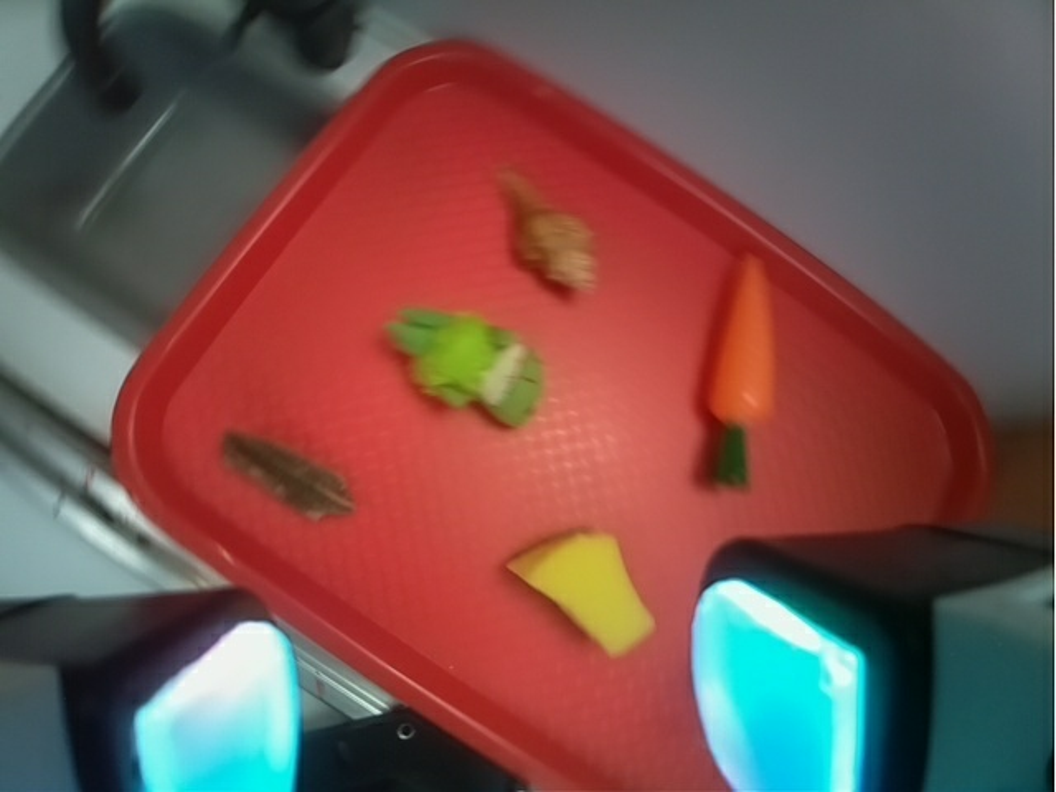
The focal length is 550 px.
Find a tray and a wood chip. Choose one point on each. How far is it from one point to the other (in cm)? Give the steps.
Tray: pixel (873, 495), depth ≈ 28.6 cm
Wood chip: pixel (289, 477), depth ≈ 24.1 cm
Offset in the image plane ≈ 29.8 cm
Depth offset = 28.6 - 24.1 = 4.5 cm
Distance = √(offset in the image plane² + depth offset²) = √(29.8² + 4.5²) = 30.1 cm
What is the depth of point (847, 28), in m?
0.210
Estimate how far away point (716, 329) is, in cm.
28.7
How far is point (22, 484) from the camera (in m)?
0.241
